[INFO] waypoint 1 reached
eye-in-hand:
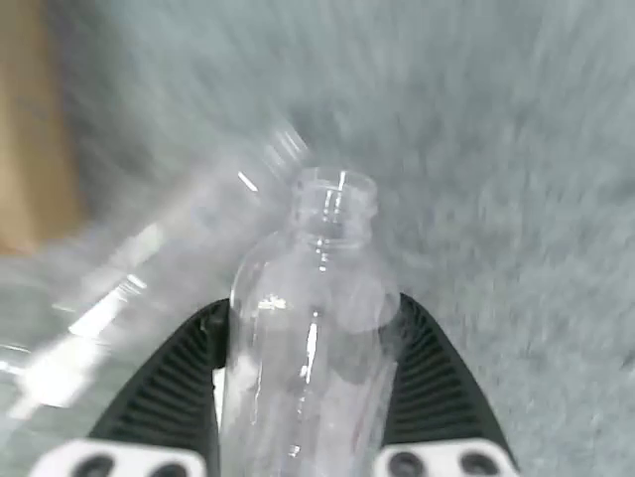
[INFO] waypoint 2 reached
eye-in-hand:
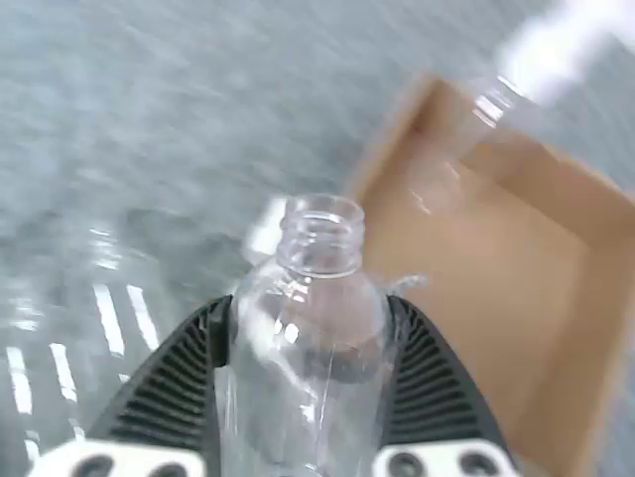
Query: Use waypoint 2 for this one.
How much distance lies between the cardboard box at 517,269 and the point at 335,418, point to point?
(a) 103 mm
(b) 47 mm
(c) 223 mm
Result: (c)
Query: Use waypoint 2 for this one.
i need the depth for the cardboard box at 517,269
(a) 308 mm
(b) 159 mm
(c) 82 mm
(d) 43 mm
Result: (a)
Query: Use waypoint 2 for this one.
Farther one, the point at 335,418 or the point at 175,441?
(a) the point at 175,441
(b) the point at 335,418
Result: (b)
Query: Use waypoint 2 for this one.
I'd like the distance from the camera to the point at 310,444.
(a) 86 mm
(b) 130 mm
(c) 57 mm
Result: (b)
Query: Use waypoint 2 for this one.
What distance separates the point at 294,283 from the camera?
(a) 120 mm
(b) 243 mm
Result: (a)
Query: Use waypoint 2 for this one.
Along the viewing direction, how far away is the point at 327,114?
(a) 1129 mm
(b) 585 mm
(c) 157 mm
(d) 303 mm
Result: (d)
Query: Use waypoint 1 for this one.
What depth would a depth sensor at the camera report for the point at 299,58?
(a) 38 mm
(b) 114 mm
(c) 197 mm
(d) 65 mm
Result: (c)
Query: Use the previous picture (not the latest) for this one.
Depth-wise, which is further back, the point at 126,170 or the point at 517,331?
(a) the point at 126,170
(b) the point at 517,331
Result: (b)
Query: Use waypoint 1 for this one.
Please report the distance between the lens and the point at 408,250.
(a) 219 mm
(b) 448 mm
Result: (a)
